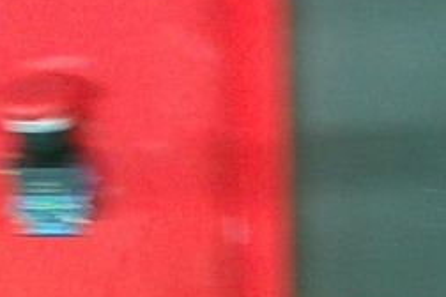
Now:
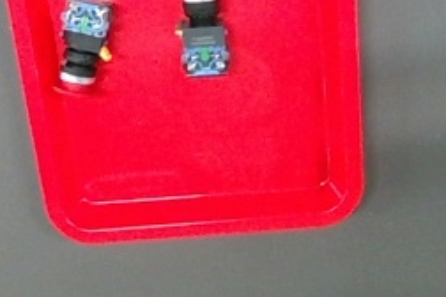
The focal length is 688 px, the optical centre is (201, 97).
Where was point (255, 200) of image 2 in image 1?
out of view
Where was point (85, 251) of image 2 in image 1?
out of view
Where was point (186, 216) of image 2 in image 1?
out of view
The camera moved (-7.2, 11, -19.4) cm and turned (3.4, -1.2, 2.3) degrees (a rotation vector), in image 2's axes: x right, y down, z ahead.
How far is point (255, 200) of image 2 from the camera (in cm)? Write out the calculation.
Same point in image 1: out of view, so can't triangulate
Depth ≈ 59.2 cm
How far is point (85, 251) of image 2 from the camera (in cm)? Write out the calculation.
Same point in image 1: out of view, so can't triangulate
Depth ≈ 62.0 cm
